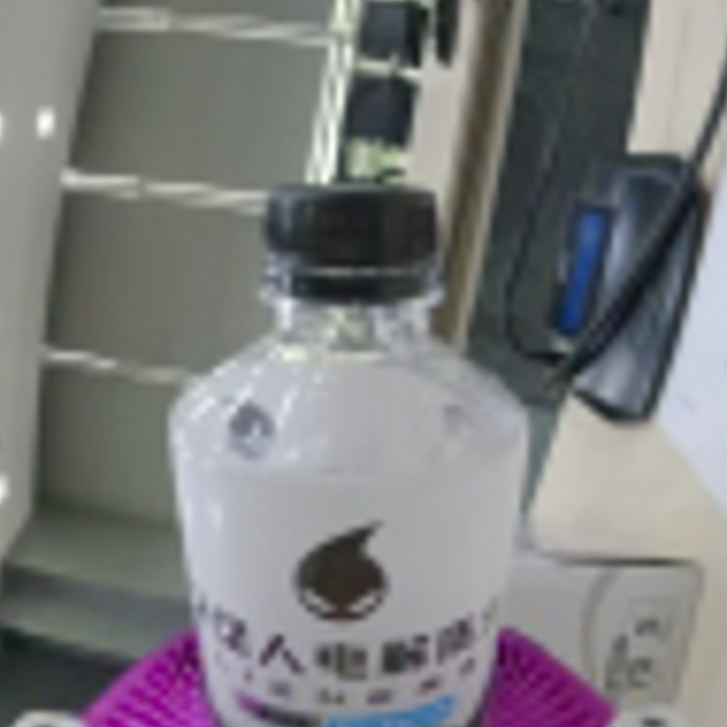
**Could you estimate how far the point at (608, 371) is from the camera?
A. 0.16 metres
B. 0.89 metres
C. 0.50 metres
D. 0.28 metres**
C

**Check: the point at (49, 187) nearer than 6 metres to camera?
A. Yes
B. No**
A

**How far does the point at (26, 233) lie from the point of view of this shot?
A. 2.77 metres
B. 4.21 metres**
B

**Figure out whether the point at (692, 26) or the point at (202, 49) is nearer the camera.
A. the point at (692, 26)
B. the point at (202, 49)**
A

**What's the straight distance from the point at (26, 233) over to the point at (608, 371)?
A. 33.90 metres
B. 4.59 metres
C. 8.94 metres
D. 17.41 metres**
B

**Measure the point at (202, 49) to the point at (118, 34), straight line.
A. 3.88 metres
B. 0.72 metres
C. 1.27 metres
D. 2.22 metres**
B

